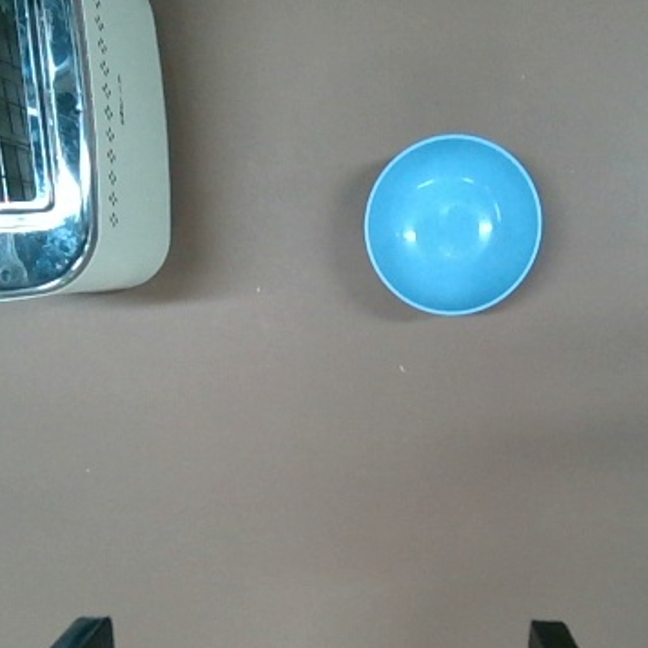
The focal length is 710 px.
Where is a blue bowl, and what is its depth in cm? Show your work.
Pixel: (452, 224)
Edge pixels: (363, 225), (543, 225)
Size in pixels = 543 − 363 = 180 px
Physical size ≈ 13.8 cm
Depth = focal length × physical size ÷ size in pixels = 710 × 13.8 ÷ 180 = 54.4 cm
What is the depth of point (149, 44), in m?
0.528
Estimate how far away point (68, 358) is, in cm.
61.7
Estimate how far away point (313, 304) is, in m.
0.604
